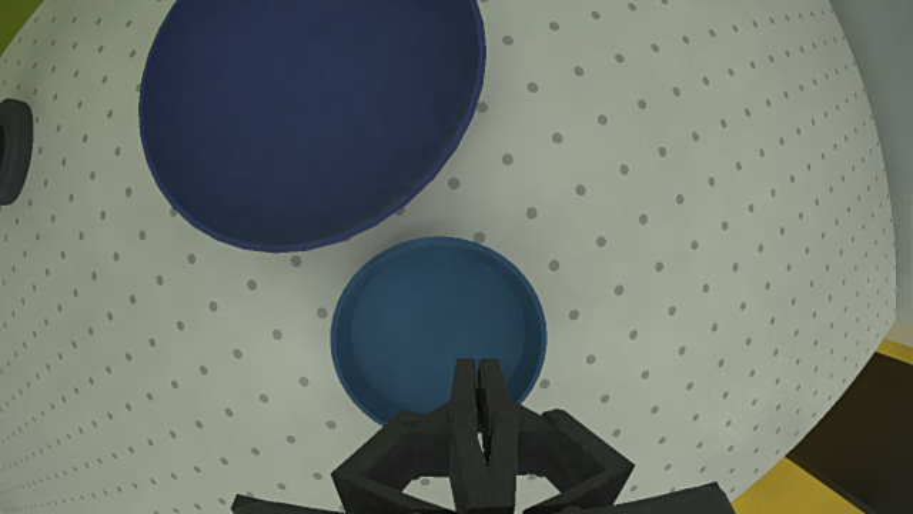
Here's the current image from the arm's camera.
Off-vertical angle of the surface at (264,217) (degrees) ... 40
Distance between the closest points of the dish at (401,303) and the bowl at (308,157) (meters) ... 0.019
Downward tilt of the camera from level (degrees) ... 83
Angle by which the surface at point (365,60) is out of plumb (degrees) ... 90
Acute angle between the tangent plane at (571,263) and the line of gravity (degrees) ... 90
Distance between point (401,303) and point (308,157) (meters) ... 0.086
